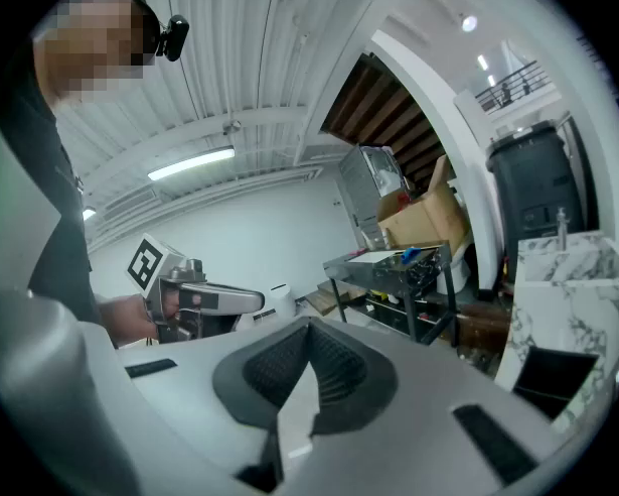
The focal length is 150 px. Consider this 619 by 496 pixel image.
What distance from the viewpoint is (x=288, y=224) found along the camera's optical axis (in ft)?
10.17

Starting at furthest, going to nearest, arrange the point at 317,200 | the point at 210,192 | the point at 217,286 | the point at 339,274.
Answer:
1. the point at 317,200
2. the point at 210,192
3. the point at 339,274
4. the point at 217,286

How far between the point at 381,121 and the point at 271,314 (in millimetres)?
3671

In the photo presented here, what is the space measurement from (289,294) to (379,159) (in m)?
2.36

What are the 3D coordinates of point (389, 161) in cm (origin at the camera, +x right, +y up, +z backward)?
(95.7, 103.2, -155.5)

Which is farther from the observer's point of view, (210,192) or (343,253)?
(343,253)

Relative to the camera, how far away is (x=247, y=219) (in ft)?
9.44

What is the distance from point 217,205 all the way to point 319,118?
2418mm

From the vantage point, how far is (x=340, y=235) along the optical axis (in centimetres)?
341.0

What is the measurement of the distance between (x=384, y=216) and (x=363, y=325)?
1.21 m

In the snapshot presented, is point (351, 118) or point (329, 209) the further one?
point (329, 209)

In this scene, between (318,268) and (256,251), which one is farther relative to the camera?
(318,268)

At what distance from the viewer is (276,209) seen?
10.052 ft

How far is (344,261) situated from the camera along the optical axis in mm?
1303

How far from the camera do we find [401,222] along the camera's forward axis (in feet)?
3.42

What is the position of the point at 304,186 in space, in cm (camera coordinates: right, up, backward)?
(-11.5, 140.9, -330.0)

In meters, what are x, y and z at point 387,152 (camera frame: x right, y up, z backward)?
(0.958, 1.172, -1.569)

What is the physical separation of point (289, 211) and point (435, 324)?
2970 millimetres

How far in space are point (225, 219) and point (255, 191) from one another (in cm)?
83.9

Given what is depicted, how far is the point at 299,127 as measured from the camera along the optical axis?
2.00 metres

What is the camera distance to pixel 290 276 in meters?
3.00

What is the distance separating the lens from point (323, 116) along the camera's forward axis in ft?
5.40

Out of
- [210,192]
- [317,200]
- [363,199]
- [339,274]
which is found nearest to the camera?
[339,274]
